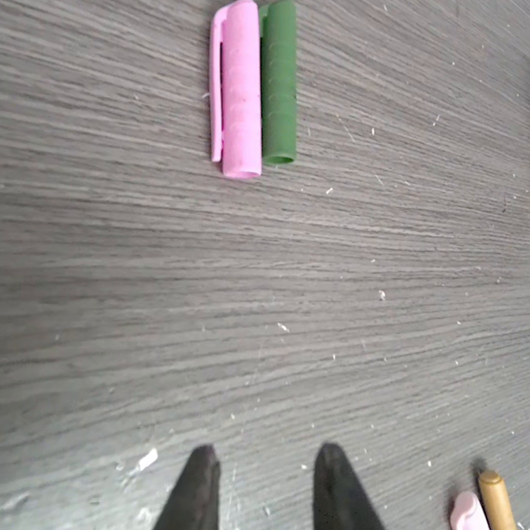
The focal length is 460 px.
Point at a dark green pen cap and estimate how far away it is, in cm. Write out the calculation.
Position in the image: (279, 80)
Edges: (278, 0), (280, 163)
Span in pixels = √((280 - 278)² + (163 - 0)²) = 163 px
Physical span ≈ 5.7 cm
Distance from the camera = focal length × physical span / span in pixels = 460 × 5.7 / 163 = 16.1 cm
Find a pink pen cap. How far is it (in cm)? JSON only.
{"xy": [238, 90], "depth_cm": 15.5}
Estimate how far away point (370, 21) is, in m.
0.226
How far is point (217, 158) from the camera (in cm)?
15.7
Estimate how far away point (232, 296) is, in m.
0.160
